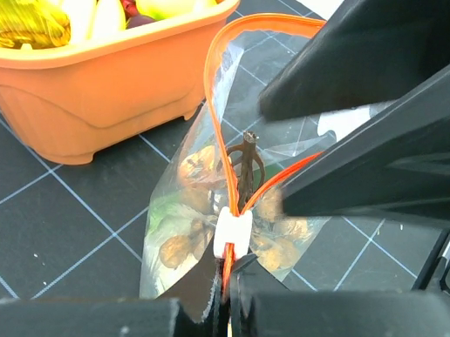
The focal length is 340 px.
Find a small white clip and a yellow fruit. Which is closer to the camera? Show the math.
Small white clip: at (235, 235), depth: about 11.0 cm
Yellow fruit: at (109, 22), depth: about 35.1 cm
Comparison: 11.0 < 35.1
Closer: small white clip
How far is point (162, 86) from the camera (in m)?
0.354
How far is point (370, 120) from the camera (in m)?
0.094
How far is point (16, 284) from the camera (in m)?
0.319
